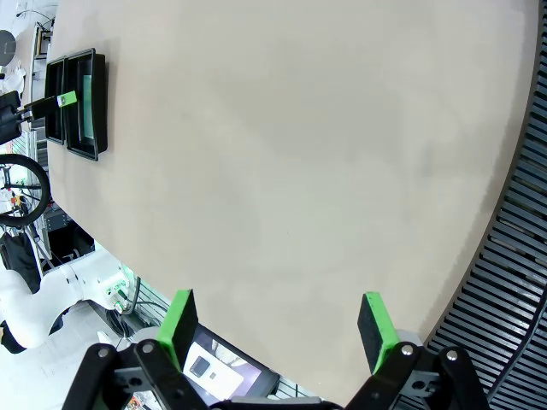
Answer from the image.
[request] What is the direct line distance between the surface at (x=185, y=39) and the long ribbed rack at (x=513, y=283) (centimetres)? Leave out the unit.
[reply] 42
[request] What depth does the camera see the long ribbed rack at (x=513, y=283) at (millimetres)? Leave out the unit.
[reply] 182
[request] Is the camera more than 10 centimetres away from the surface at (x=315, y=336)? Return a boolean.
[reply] True
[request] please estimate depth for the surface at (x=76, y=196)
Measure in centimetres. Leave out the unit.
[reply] 60
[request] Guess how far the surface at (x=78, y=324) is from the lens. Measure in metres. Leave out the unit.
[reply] 2.93
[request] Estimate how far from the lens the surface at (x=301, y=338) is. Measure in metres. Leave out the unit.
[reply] 0.34
